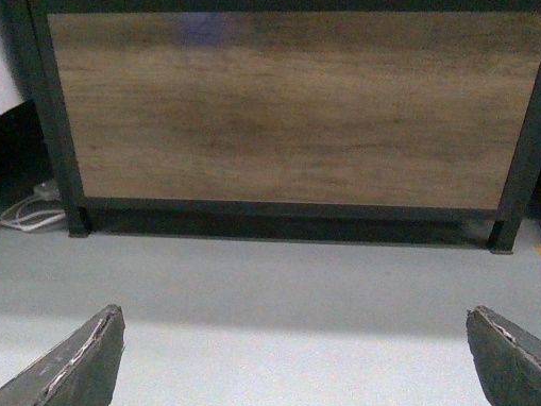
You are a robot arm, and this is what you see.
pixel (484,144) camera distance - 90.7 centimetres
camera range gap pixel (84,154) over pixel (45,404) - 90.8 centimetres
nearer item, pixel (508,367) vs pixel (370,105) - Pixel (508,367)
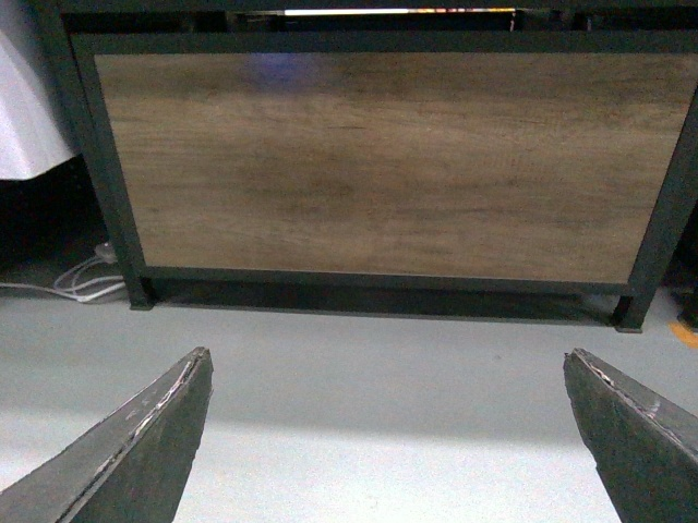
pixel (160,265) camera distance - 88.2 centimetres
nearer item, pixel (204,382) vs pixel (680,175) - Pixel (204,382)
